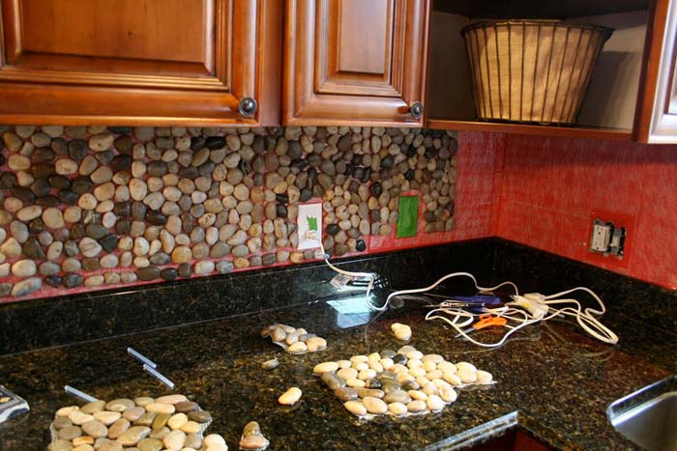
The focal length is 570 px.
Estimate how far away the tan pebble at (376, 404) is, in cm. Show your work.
Edges: (363, 405), (387, 405)
Physical span ≈ 4.1 cm
Span in pixels = 387 - 363 = 24 px
Depth = focal length * physical span / span in pixels = 570 * 4.1 / 24 = 97.4 cm
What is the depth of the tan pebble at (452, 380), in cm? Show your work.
Edges: (443, 373), (461, 385)
Physical span ≈ 4.1 cm
Span in pixels = sqrt((461 - 443)^2 + (385 - 373)^2) = 22 px
Depth = focal length * physical span / span in pixels = 570 * 4.1 / 22 = 106.2 cm
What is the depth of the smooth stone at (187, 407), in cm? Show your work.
Edges: (175, 408), (199, 406)
Physical span ≈ 4.0 cm
Span in pixels = sqrt((199 - 175)^2 + (408 - 406)^2) = 24 px
Depth = focal length * physical span / span in pixels = 570 * 4.0 / 24 = 95.0 cm
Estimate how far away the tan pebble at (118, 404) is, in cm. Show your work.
Edges: (105, 406), (135, 404)
Physical span ≈ 5.0 cm
Span in pixels = sqrt((135 - 105)^2 + (406 - 404)^2) = 30 px
Depth = focal length * physical span / span in pixels = 570 * 5.0 / 30 = 95.0 cm
